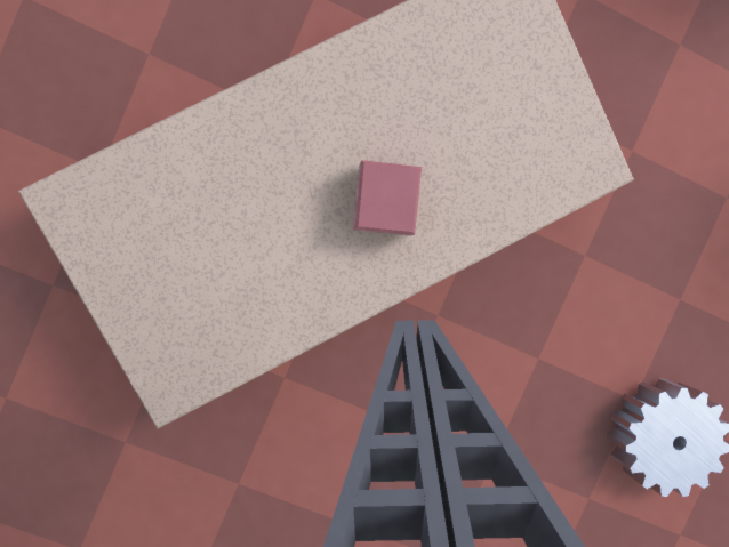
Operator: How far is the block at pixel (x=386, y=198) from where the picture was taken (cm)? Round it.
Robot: Close to 15 cm.
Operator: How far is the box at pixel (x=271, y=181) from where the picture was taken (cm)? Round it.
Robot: Close to 16 cm.
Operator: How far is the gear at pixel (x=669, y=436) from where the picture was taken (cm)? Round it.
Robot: Close to 20 cm.
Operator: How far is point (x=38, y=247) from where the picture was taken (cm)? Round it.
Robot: Close to 18 cm.
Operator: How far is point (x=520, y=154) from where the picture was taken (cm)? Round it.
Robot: Close to 17 cm.
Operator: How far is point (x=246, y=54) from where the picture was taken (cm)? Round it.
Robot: Close to 18 cm.
